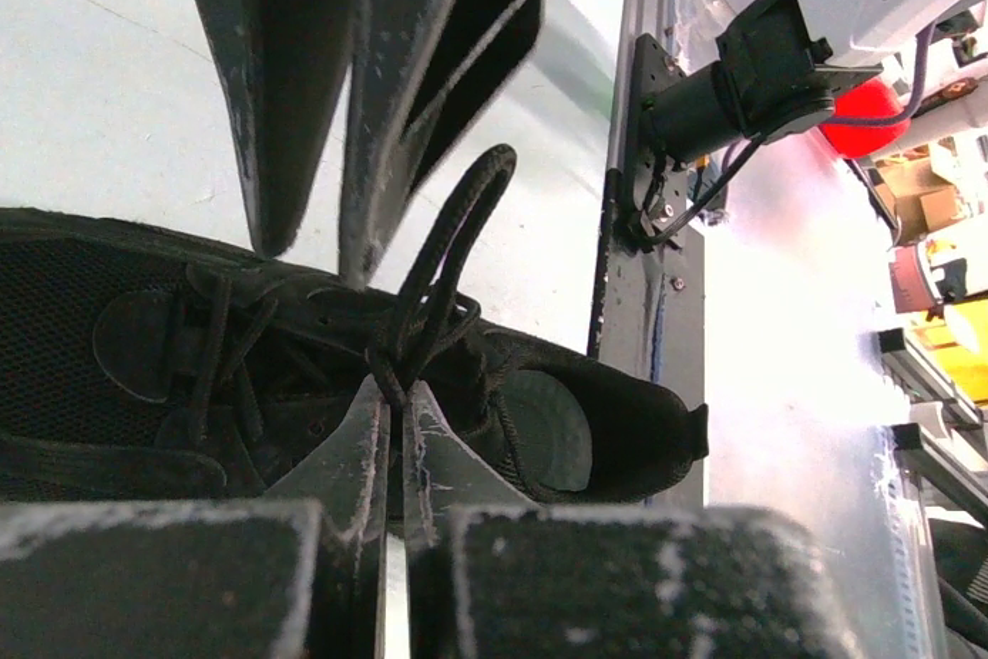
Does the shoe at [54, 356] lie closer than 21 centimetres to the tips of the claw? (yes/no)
yes
